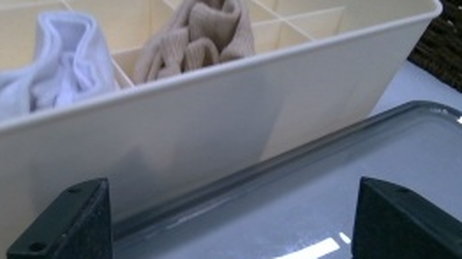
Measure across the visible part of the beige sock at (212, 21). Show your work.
True size: about 4.3 cm
Edges: (150, 38), (247, 13)
Size in pixels = sqrt((247 - 150)^2 + (38 - 13)^2) = 100 px
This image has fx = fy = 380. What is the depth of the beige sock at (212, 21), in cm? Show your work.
Depth = focal length * true size / size in pixels = 380 * 4.3 / 100 = 16.3 cm
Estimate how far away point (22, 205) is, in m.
0.128
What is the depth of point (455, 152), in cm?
24.0
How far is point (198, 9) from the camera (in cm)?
15.6
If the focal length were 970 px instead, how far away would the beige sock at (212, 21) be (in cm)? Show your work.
Depth = focal length * true size / size in pixels = 970 * 4.3 / 100 = 41.7 cm
